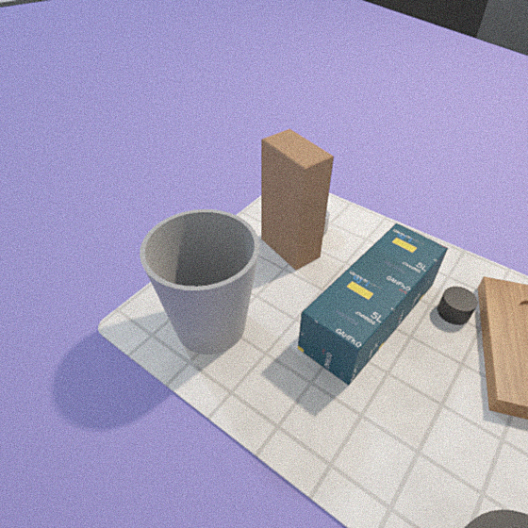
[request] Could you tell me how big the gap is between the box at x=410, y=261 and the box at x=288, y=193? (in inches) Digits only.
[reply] 1.7
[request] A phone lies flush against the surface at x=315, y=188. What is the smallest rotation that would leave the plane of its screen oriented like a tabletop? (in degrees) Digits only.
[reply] 90
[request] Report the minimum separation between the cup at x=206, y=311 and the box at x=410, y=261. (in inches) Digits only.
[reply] 1.4
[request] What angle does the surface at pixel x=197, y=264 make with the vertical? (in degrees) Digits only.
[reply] 8
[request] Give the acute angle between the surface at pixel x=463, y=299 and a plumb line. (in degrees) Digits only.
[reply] 90
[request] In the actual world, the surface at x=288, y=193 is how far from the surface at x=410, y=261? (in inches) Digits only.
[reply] 3.9
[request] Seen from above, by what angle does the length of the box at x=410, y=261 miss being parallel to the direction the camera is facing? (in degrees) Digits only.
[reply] 42
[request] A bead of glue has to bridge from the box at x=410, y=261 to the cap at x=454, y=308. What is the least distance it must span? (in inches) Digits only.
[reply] 0.5
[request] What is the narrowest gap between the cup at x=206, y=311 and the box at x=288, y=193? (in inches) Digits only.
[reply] 2.0
